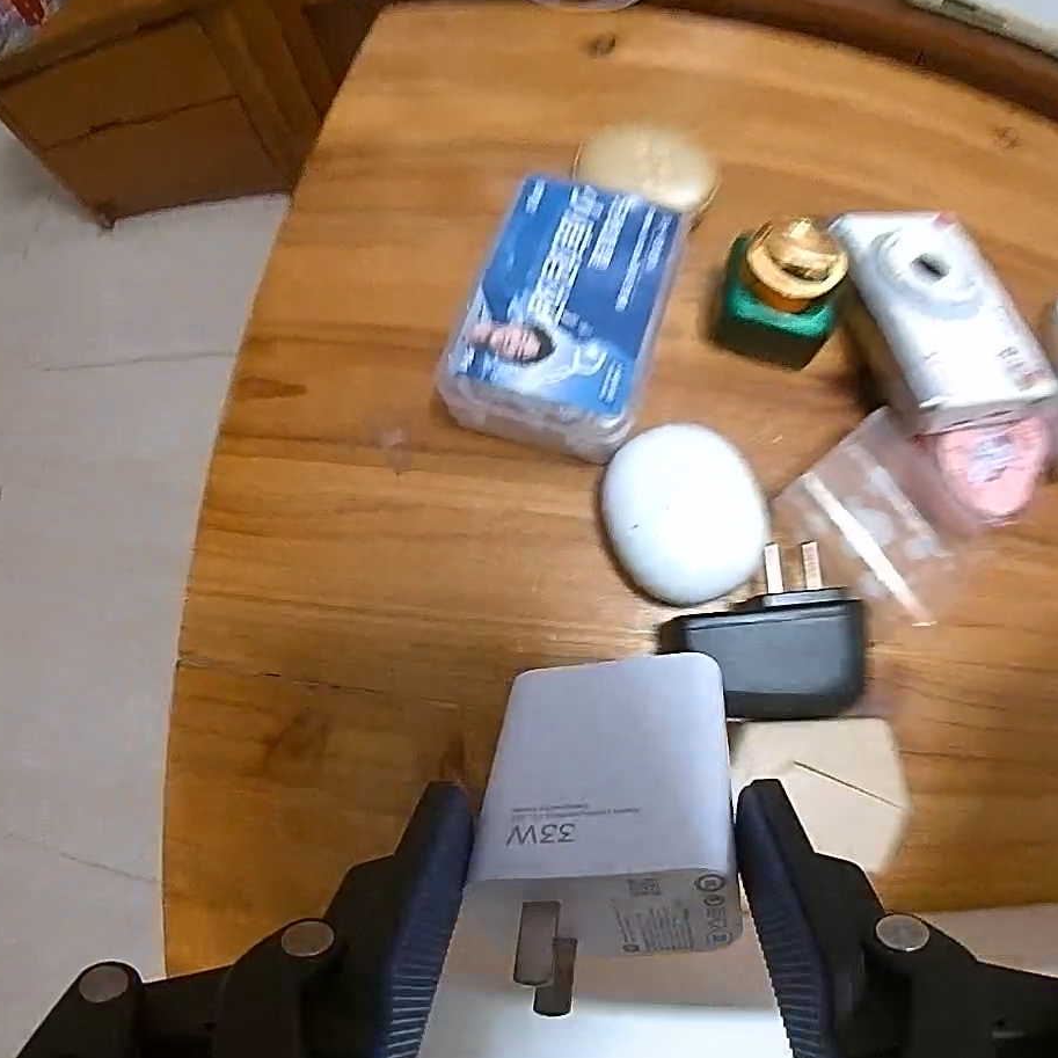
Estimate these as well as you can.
Which vertical line of a 3x3 composition grid lies closer to the black plug adapter @ 771,648: right or left? -> Right.
Moving your eyes upward from the bottom of the picture, which do you hit first: the black plug adapter @ 771,648 or the pink packet @ 992,462? -> The black plug adapter.
Once the image is turned upside down by a half-turn rotation, is the black plug adapter @ 771,648 on the left or right of the pink packet @ 992,462? -> Right.
